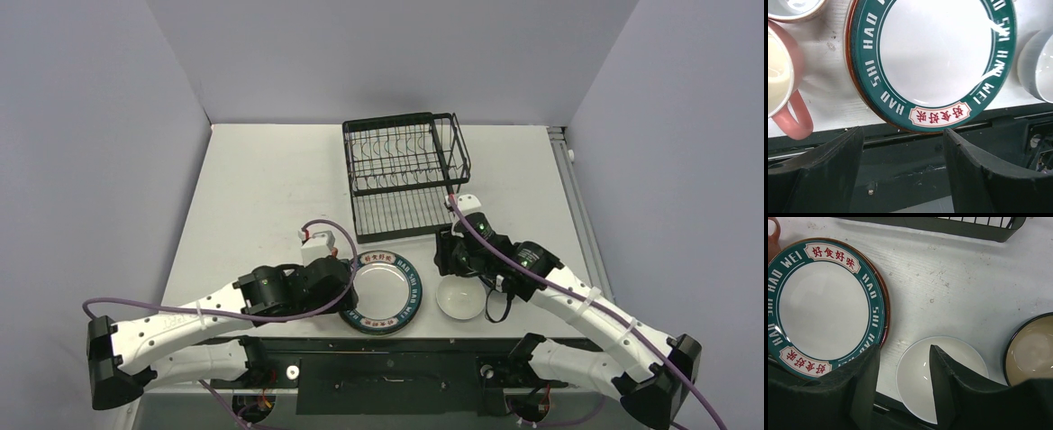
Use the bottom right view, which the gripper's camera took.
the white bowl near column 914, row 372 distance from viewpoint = 28.5 centimetres
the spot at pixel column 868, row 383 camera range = 10.2 centimetres
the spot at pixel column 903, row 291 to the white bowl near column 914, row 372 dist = 12.7 centimetres
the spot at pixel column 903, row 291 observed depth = 30.9 centimetres
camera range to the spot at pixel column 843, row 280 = 28.0 centimetres
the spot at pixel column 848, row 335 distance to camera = 29.0 centimetres
